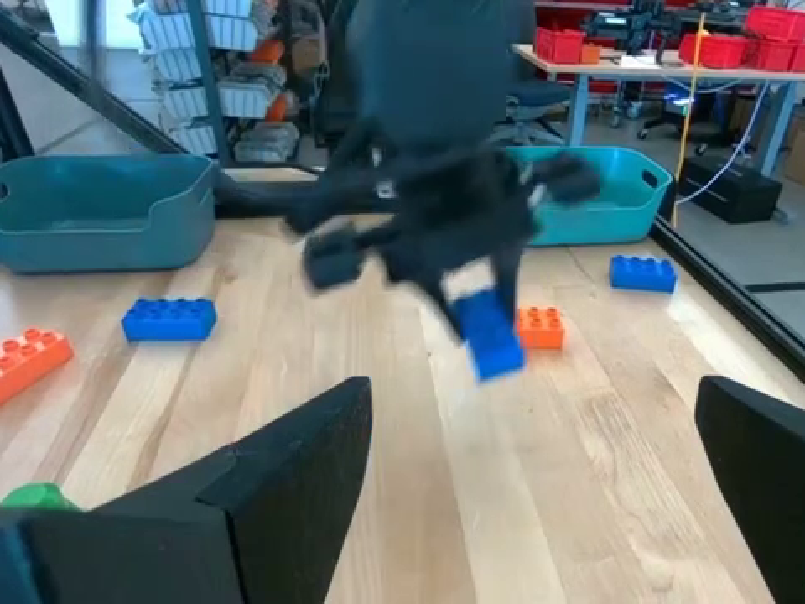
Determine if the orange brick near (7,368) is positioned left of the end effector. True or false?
True

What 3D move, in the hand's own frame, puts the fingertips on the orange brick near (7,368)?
Left by 33.9 centimetres, down by 11.5 centimetres and forward by 23.6 centimetres

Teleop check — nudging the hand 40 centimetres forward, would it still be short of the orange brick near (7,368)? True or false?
False

